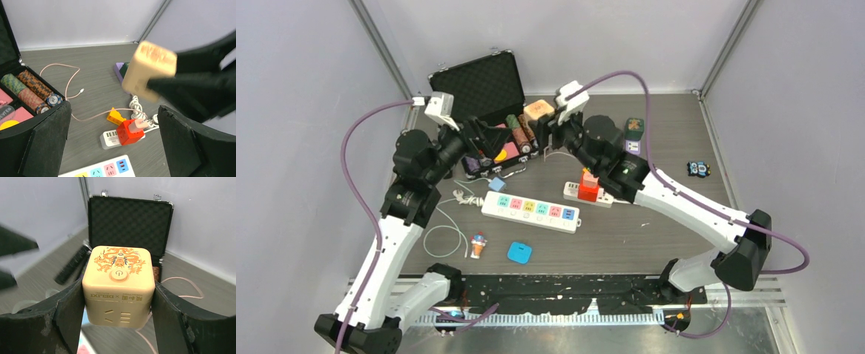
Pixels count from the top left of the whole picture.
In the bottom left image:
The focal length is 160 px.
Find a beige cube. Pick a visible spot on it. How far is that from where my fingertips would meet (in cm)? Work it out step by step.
Where the fingertips would meet: pixel (118, 284), depth ≈ 14.9 cm
Beige cube: pixel (118, 284), depth ≈ 11.9 cm
Forward = object depth - fingertip depth = 11.9 - 14.9 = -3.0 cm
Right of the fingertips ≈ 0.1 cm
Down from the fingertips ≈ -0.3 cm
Distance = √(forward² + right² + down²) = √((-3.0)² + 0.1² + (-0.3)²) = 3.0 cm
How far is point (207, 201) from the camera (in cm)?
48.3
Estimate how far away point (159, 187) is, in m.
0.547
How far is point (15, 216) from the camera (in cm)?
57.9
